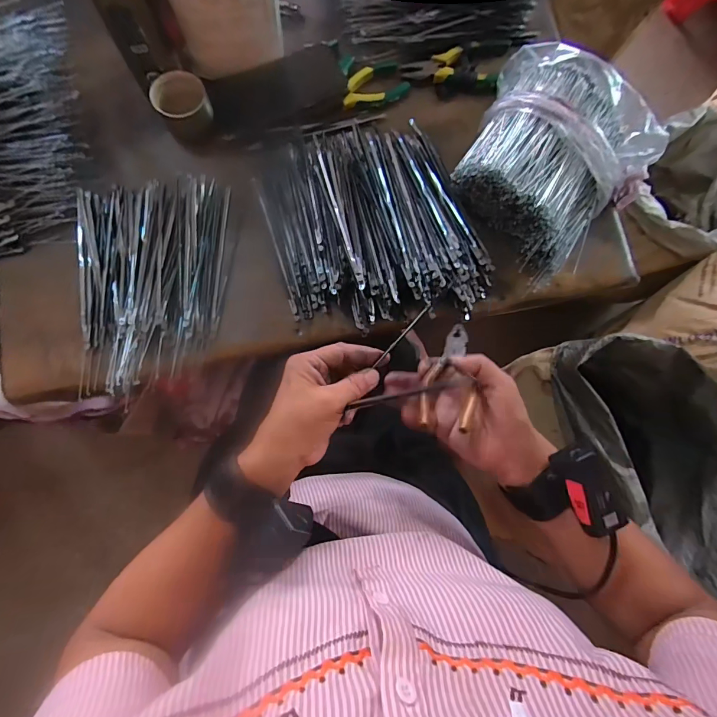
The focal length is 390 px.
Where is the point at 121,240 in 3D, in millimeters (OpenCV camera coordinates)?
(-278, -139, 455)

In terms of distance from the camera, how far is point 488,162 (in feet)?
1.390

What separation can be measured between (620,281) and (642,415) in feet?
1.246

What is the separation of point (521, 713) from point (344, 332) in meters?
0.361

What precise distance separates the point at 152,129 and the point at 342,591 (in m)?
0.582

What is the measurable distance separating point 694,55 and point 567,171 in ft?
5.331

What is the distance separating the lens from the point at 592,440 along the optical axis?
54.3cm

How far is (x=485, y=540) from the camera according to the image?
0.472 m

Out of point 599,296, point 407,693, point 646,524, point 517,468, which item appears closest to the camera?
point 407,693

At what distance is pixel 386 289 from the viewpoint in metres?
0.423

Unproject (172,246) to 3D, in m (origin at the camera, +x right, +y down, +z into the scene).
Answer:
(-0.221, -0.133, 0.460)

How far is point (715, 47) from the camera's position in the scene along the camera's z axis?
4.361 ft

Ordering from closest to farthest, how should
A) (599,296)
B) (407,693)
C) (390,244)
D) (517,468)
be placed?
(407,693) → (517,468) → (390,244) → (599,296)

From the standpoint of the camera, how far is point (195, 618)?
28.6cm

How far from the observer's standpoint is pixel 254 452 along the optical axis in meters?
0.301

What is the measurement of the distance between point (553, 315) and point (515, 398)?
3.250ft

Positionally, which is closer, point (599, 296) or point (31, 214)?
point (31, 214)

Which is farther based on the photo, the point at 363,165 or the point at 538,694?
the point at 363,165

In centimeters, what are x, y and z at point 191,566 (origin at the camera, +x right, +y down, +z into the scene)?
(-12.8, 15.9, 29.7)

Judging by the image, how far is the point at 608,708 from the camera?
18.7 centimetres

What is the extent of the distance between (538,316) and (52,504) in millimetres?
1480

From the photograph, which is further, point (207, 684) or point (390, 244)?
point (390, 244)

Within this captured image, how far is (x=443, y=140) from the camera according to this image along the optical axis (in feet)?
1.697
